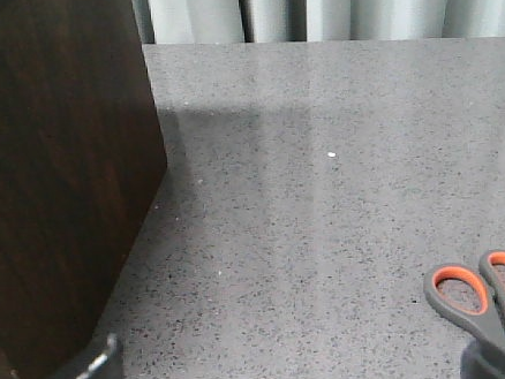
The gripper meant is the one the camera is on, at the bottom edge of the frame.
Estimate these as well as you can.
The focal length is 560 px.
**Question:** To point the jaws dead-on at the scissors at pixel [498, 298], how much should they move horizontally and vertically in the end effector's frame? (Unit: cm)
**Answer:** Right by 12.9cm, down by 10.0cm.

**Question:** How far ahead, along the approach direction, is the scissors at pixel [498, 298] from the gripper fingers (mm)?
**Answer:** Approximately 221mm.

